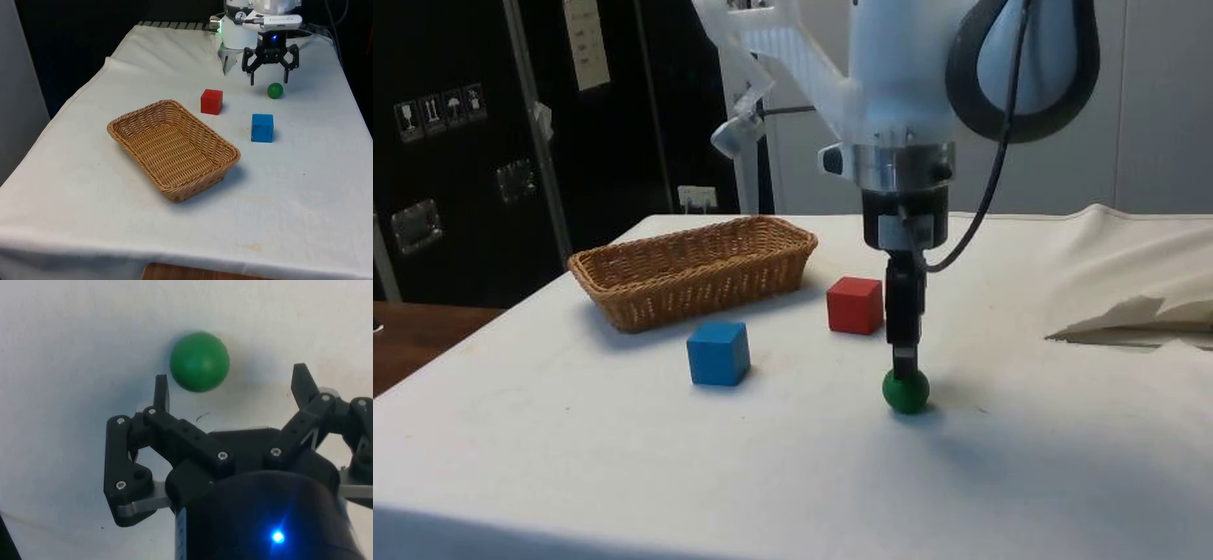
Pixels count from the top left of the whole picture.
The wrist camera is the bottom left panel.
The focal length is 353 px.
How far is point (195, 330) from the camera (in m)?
0.270
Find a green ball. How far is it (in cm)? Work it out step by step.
Position in the image: (200, 362)
Opposite edges: (170, 372), (227, 352)
Apparent span = sqrt((227 - 170)^2 + (372 - 352)^2) = 60 px
True span: about 4.3 cm
Distance = focal length * true span / apparent span = 353 * 4.3 / 60 = 25.3 cm
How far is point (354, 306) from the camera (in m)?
0.256
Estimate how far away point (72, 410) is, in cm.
32.4
